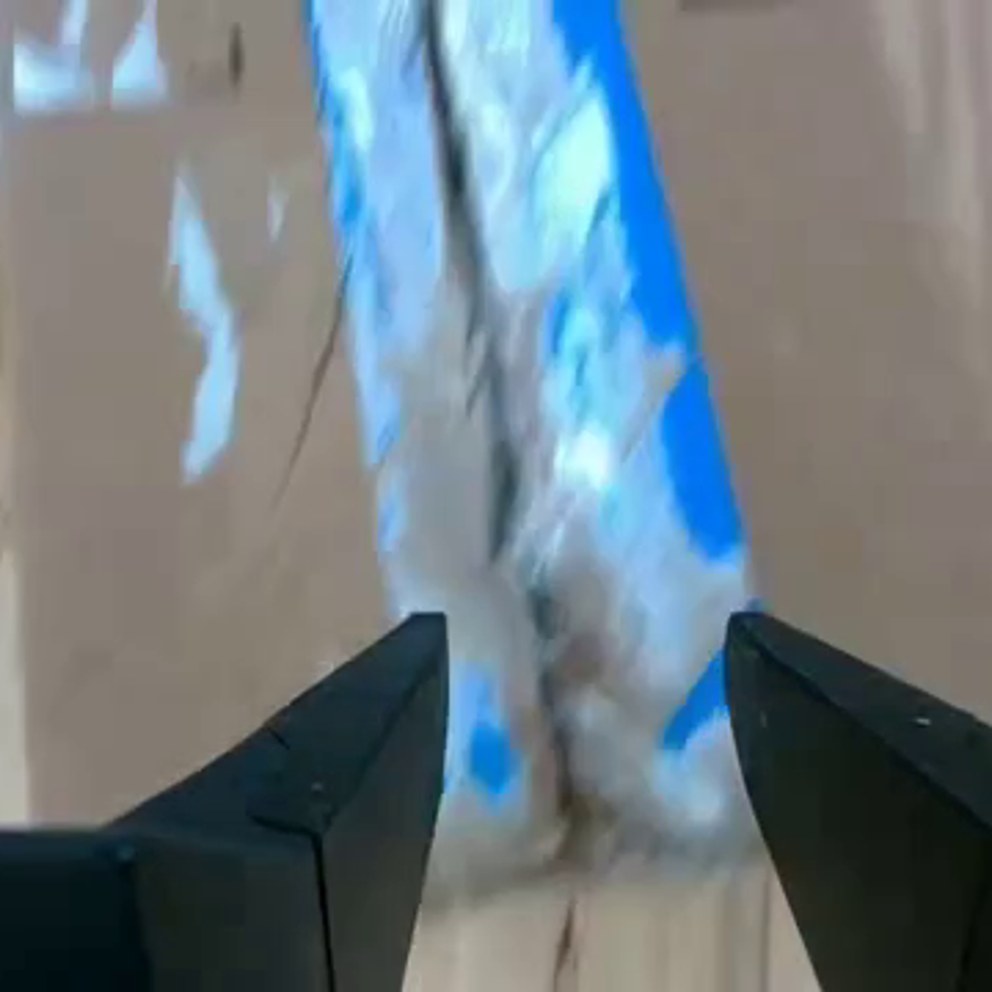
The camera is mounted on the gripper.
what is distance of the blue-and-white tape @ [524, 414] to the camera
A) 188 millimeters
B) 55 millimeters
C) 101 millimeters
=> A) 188 millimeters
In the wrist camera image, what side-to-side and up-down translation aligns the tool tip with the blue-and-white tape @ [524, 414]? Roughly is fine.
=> left: 9 millimeters / up: 9 millimeters
